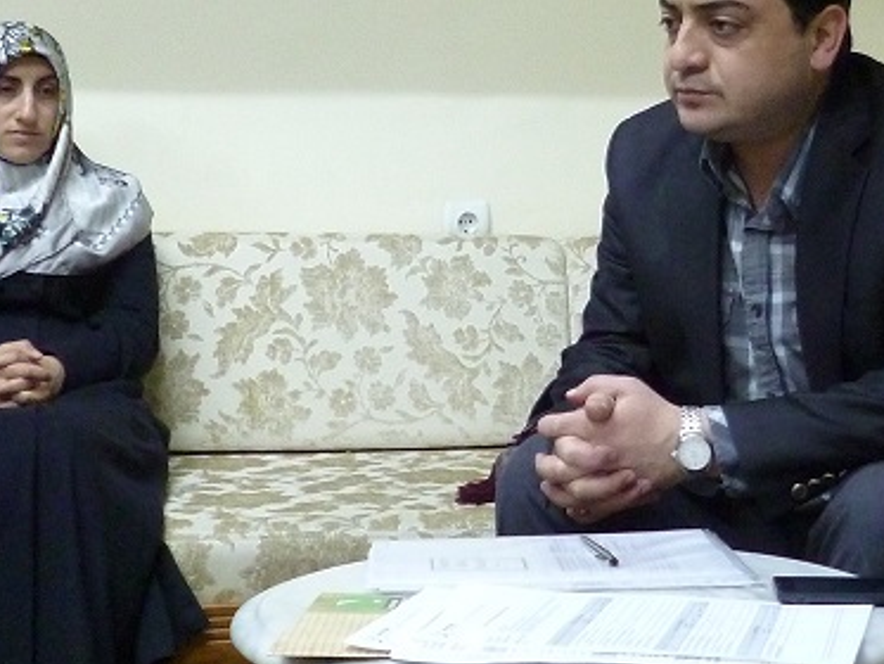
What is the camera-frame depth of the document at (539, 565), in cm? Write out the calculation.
Opposite edges: (366, 562), (743, 560)
True size parallel to the image plane ≈ 33.5 cm
Size in pixels = sqrt((743 - 366)^2 + (562 - 560)^2) = 377 px
Focal length ≈ 1770 px
Depth = focal length * true size / size in pixels = 1770 * 33.5 / 377 = 157.3 cm
